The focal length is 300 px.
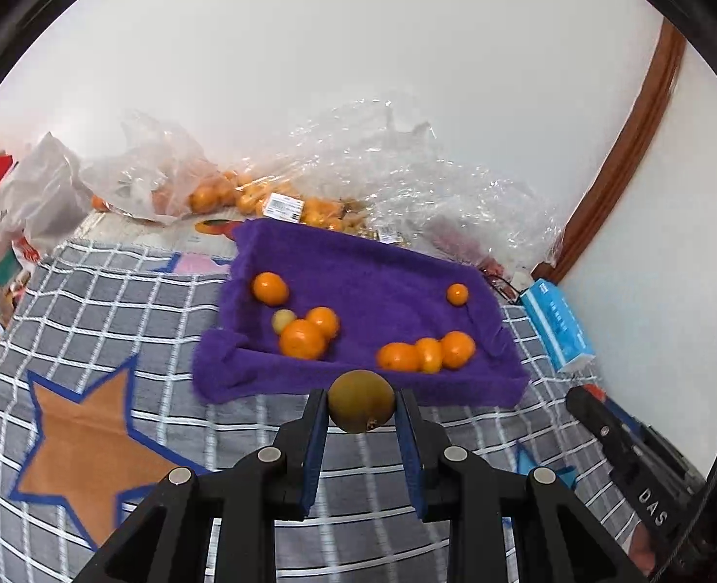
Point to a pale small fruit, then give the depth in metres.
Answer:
[284,319], 0.269 metres

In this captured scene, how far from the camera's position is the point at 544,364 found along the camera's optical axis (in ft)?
1.23

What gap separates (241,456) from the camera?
185 millimetres

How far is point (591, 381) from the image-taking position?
1.362ft

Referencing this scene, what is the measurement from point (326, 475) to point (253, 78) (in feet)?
1.70

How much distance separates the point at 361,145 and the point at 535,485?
44.4 centimetres

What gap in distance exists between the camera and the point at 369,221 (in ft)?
1.40

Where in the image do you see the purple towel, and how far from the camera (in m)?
(366, 276), 0.390 m

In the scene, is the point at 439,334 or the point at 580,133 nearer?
the point at 439,334

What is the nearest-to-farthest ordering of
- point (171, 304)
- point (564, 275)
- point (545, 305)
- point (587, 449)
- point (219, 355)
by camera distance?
point (219, 355) < point (171, 304) < point (587, 449) < point (545, 305) < point (564, 275)

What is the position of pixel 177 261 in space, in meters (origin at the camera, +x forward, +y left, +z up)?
(0.301, 0.209, 0.039)

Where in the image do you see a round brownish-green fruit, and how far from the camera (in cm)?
(361, 400), 10.6 cm

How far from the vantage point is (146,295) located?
0.25m

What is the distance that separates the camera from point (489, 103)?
1.365 ft

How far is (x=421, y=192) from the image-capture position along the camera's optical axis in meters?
0.42

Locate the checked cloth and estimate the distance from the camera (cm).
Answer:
(123, 300), 24.0 cm

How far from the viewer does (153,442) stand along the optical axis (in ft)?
0.54

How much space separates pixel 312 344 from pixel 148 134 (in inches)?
11.34

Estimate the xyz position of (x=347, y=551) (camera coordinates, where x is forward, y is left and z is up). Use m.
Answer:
(0.152, 0.008, -0.181)

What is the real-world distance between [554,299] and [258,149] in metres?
0.54

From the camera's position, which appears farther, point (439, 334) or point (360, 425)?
point (439, 334)
